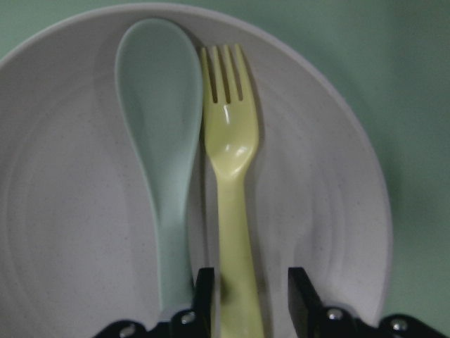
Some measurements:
- If the spoon seen at x=158, y=73 and the fork seen at x=230, y=119 swapped places, which one would move leftward in the picture, the spoon seen at x=158, y=73 or the fork seen at x=230, y=119?
= the fork
- Camera's view: is rightward or leftward the way to push the spoon seen at x=158, y=73 so it ends up touching the fork seen at x=230, y=119?
= rightward
